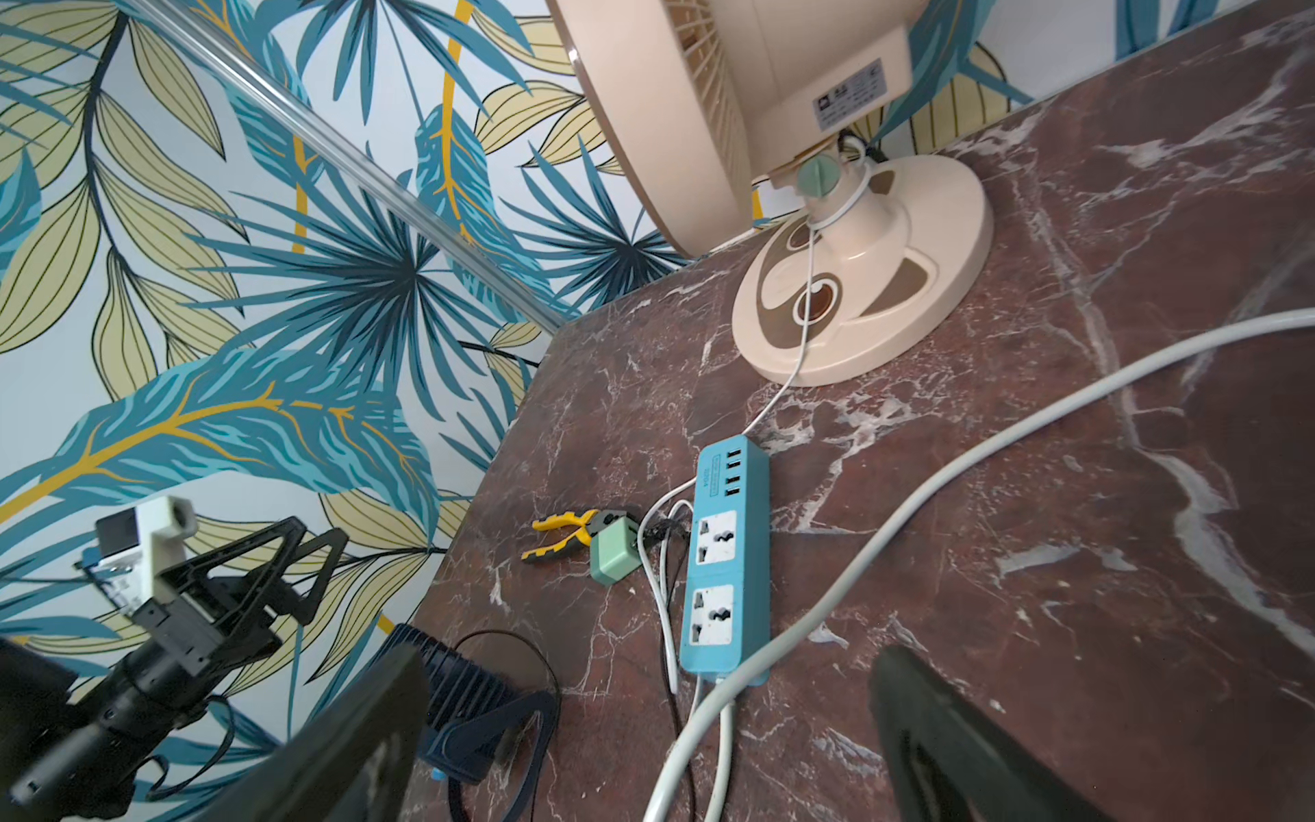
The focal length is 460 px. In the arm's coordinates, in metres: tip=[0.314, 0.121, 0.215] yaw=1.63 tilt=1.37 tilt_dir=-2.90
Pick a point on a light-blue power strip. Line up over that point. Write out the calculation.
Light-blue power strip: at (730, 562)
Going straight down, the gripper lands at: (972, 819)
Error right in the picture ≈ -0.082 m
Error up in the picture ≈ 0.129 m
Picture right, in the arm's axes = (cos(yaw), sin(yaw)) = (cos(1.63), sin(1.63)) = (-0.059, 0.998)
Picture up, in the arm's axes = (-sin(yaw), cos(yaw)) = (-0.998, -0.059)
Move = error right · picture right + error up · picture up = -0.082 · (-0.059, 0.998) + 0.129 · (-0.998, -0.059) = (-0.124, -0.089) m
Target = tip + move = (0.314, 0.121) + (-0.124, -0.089) = (0.190, 0.032) m
Length of the move = √((-0.124)² + (-0.089)²) = 0.153 m
Lined up before the move (within 0.02 m)? 0.153 ≥ 0.02, so no
